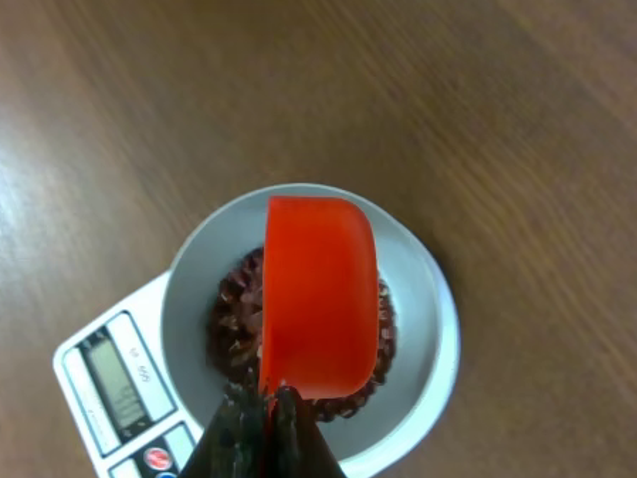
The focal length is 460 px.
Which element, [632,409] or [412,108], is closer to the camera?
[632,409]

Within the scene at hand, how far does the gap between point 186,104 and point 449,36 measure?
191 mm

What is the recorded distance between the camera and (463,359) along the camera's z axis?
268 mm

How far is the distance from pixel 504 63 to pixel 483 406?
0.219 metres

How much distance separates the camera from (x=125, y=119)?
331 mm

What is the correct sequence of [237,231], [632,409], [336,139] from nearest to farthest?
1. [237,231]
2. [632,409]
3. [336,139]

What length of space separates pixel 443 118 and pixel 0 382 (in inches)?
13.40

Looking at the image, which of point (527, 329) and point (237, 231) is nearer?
point (237, 231)

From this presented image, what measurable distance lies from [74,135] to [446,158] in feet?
0.881

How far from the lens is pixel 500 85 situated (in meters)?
0.314

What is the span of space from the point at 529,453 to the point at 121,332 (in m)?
0.235

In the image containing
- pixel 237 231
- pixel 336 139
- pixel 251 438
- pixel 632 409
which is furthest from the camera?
pixel 336 139

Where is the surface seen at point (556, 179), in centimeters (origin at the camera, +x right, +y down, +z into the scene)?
(14.3, -3.6, 29.3)

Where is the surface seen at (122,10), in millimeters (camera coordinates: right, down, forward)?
(-161, -188, 361)

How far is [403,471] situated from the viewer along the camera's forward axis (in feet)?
0.832

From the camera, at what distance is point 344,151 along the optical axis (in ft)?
1.016

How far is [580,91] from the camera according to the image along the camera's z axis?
309 mm

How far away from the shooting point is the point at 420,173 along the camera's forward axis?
0.988ft

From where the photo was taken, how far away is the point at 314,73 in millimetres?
329

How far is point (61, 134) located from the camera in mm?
333

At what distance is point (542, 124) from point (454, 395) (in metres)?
0.176

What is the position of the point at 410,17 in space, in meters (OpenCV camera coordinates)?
(0.065, -0.157, 0.335)

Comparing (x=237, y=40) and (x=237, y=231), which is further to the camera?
(x=237, y=40)
